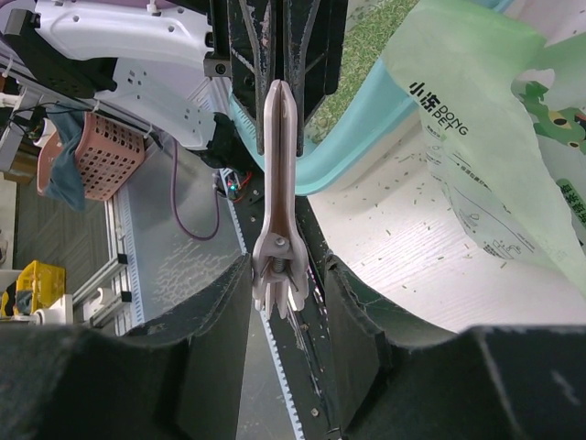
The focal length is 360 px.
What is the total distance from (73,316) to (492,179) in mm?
1115

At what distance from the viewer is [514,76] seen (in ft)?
0.903

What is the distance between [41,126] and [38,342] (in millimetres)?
1623

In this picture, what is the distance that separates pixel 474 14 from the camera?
282mm

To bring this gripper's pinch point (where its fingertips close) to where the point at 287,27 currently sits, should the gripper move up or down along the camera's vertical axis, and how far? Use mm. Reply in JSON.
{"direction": "up", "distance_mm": 96}

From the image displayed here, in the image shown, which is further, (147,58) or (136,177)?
(136,177)

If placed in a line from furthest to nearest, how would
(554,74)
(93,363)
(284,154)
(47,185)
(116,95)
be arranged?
(47,185) > (116,95) > (554,74) > (284,154) > (93,363)

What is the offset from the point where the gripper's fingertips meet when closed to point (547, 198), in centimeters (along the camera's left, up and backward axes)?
(-19.1, 3.4, -11.3)

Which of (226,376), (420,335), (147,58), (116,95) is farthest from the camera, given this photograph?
(116,95)

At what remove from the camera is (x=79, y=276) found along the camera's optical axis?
2.998 meters

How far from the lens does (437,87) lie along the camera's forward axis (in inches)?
12.14

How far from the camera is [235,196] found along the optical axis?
736 mm

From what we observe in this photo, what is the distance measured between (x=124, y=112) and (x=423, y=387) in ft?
3.316

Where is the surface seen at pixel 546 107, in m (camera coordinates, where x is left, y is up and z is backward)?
(-0.235, 0.105, -0.328)

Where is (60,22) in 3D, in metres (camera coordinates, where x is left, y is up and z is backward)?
(0.217, 0.185, -0.330)

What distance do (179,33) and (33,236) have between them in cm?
450.8

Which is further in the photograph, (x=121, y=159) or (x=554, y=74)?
(x=121, y=159)

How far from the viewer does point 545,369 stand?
3.2 centimetres

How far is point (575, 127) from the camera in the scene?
1.074ft

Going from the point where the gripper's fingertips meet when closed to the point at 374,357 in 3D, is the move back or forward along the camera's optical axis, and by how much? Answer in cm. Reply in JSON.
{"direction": "back", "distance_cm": 8.7}

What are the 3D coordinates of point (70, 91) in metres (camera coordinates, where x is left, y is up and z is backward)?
(0.264, 0.155, -0.421)

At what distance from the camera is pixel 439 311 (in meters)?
0.467

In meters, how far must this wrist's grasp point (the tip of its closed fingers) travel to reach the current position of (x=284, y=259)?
0.002

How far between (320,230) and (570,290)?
34.5cm

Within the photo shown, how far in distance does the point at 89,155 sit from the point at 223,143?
481 millimetres

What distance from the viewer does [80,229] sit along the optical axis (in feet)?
10.473

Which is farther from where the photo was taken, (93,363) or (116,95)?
(116,95)
